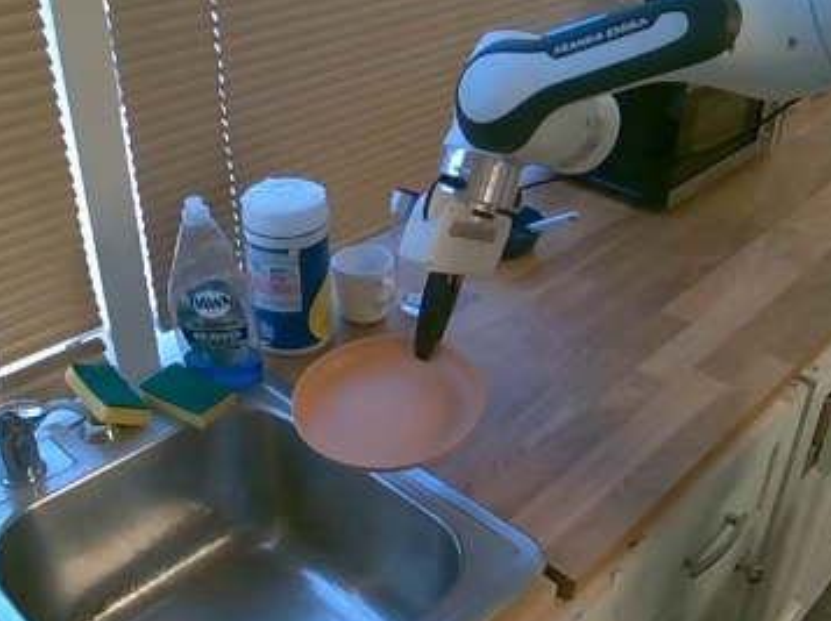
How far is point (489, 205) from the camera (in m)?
0.995
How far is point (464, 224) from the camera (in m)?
0.978
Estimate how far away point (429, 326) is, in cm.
102.8
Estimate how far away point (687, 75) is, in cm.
76.7
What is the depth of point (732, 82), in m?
0.766
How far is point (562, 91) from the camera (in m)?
0.810
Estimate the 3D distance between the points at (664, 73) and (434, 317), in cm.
36.8
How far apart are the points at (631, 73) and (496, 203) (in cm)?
24.0
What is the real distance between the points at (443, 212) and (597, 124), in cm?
16.9
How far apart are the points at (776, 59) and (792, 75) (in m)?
0.020
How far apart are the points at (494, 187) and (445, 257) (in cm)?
9.3
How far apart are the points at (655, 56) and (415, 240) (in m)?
0.292
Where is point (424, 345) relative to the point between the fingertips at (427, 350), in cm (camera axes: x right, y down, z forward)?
-0.3, -0.6, -0.7
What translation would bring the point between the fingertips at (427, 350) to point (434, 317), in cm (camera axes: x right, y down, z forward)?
0.6, -3.7, -1.8
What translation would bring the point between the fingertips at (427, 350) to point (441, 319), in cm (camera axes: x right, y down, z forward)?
1.4, -3.4, -2.2
